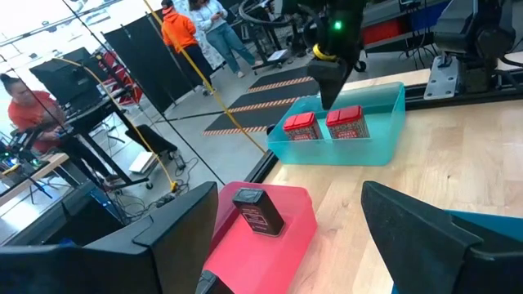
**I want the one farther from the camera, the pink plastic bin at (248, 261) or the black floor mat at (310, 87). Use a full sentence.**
Of the pair the pink plastic bin at (248, 261) and the black floor mat at (310, 87), the one farther out is the black floor mat.

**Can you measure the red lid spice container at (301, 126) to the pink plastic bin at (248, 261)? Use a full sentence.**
From the red lid spice container at (301, 126) to the pink plastic bin at (248, 261) it is 27.4 centimeters.

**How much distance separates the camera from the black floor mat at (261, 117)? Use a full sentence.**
Judging by eye, the black floor mat at (261, 117) is 314.6 centimeters from the camera.

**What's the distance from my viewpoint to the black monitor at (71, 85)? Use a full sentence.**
The black monitor at (71, 85) sits 249.9 centimeters from the camera.

